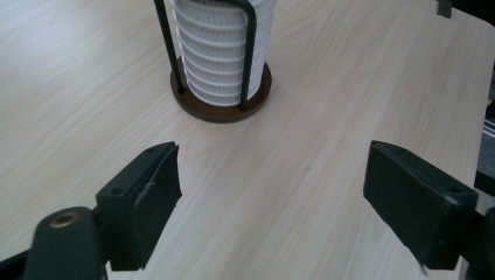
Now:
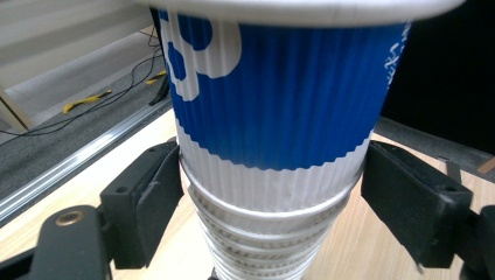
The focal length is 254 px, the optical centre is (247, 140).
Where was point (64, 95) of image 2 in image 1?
out of view
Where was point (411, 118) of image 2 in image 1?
hidden
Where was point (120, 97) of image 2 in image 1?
out of view
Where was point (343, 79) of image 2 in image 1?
out of view
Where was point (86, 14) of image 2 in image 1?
out of view
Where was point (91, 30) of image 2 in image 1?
out of view
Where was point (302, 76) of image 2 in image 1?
out of view
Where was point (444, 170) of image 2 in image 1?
[435, 7]
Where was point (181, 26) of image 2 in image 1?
out of view
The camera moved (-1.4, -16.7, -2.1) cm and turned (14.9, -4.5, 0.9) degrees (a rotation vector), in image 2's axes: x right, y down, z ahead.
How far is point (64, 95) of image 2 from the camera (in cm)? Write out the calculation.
In image 1: out of view, so can't triangulate
Depth by eye ~ 155.9 cm
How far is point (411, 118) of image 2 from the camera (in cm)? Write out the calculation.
In image 1: hidden, so can't triangulate
Depth by eye ~ 131.0 cm
